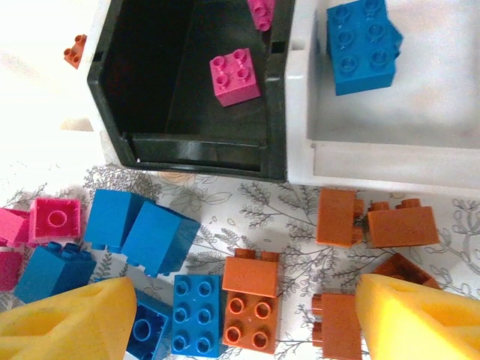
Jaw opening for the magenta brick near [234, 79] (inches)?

Around 1.2 inches.

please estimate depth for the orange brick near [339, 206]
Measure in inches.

Around 6.4 inches.

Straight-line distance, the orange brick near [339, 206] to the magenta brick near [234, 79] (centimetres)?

Around 11.9 centimetres.

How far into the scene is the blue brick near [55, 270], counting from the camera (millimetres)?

Around 205 millimetres.

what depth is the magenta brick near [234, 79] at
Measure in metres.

Around 0.215 metres.

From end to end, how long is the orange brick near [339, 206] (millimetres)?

Around 31 millimetres.

